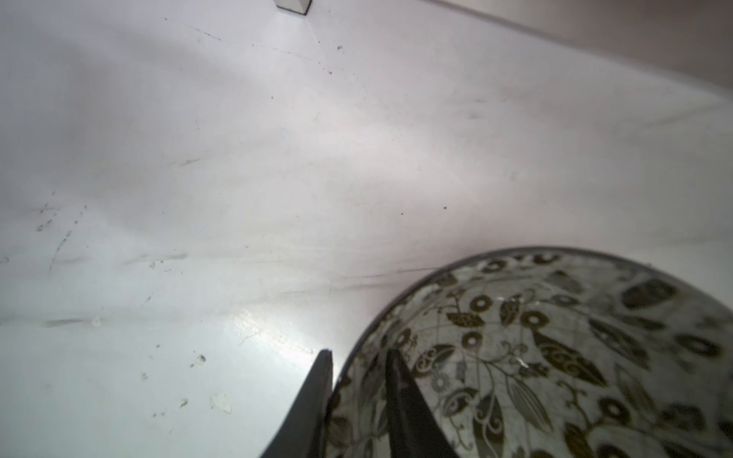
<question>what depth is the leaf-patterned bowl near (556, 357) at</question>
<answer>9.9cm</answer>
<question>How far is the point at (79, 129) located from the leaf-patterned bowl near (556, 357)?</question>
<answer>29.1cm</answer>
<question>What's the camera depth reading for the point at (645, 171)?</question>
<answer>11.0cm</answer>
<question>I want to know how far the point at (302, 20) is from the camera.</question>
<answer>14.5cm</answer>
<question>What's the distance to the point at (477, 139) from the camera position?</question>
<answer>12.4cm</answer>
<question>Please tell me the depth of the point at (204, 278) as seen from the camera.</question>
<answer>14.6cm</answer>
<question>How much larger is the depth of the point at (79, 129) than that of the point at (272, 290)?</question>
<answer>3.2cm</answer>
